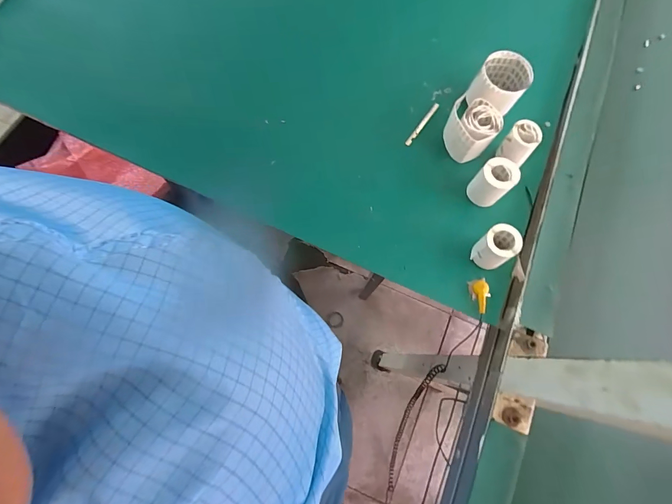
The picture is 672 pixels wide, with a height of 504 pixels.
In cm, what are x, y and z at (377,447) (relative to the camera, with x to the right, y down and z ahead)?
(12.4, 58.4, 102.4)

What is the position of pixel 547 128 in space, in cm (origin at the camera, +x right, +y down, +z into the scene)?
(30.0, -17.6, 48.7)

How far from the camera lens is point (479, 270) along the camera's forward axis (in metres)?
0.428

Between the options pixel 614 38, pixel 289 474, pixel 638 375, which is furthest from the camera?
pixel 614 38

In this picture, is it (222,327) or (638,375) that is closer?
(222,327)

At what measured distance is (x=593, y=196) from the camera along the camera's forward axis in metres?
0.453

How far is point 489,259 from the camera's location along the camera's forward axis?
0.403 m

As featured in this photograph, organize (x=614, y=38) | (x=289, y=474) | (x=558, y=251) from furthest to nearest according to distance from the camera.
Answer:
(x=614, y=38) > (x=558, y=251) > (x=289, y=474)

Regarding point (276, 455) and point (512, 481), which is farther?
point (512, 481)

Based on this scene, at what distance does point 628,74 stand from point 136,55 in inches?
34.60

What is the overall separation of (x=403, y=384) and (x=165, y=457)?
1.050 m

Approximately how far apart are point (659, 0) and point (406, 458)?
3.806 ft

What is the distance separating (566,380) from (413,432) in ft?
2.864

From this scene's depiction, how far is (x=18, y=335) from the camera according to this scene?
0.094 meters

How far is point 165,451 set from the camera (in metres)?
0.098

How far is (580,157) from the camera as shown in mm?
464

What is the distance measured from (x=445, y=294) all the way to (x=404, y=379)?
73.1cm

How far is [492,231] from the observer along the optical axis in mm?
394

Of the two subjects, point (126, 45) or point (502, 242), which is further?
point (126, 45)

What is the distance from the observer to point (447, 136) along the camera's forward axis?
0.456m

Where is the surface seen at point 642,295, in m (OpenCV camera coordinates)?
(0.378, 0.054, 0.423)

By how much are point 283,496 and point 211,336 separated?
6.2cm

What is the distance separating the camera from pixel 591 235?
44.2 cm
